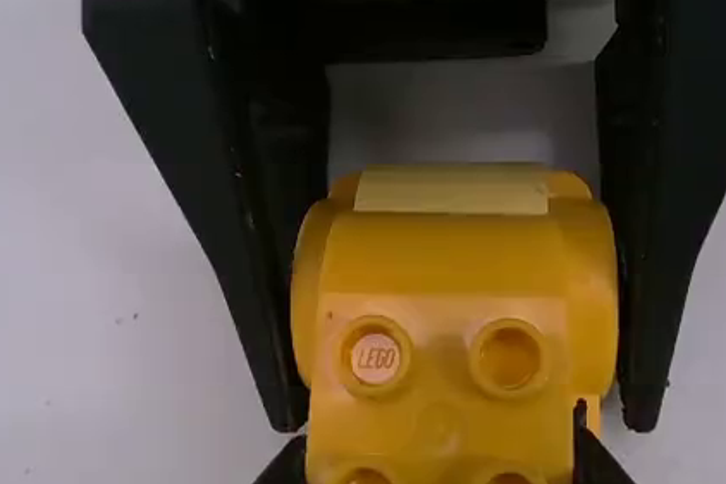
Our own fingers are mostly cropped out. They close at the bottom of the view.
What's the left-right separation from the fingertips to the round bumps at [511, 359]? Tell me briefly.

About 9 mm to the right, I think.

